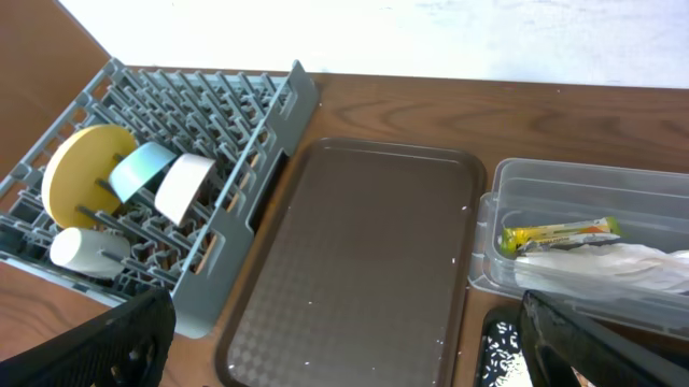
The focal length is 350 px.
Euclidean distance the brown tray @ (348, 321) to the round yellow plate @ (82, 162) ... 46 cm
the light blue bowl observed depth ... 56 cm
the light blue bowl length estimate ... 10 cm
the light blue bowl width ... 5 cm
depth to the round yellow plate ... 52 cm
